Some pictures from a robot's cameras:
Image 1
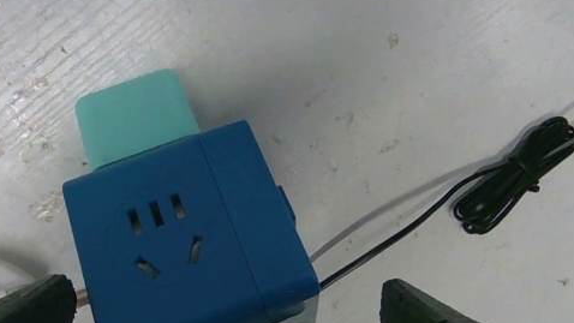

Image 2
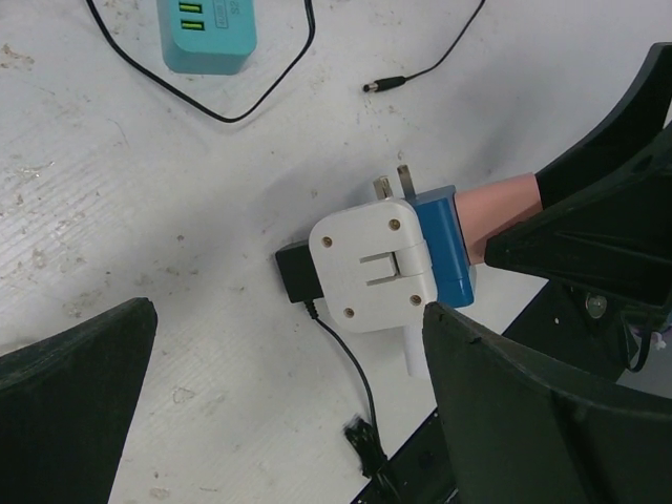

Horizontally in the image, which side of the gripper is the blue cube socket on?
left
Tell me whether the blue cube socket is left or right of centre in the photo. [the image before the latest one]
left
